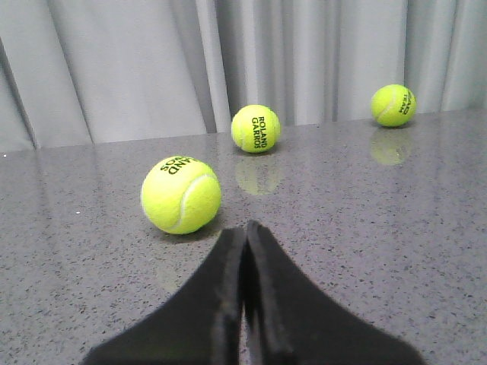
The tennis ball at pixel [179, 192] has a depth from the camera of 30.1 cm.
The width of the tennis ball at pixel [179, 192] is 6.7 cm.
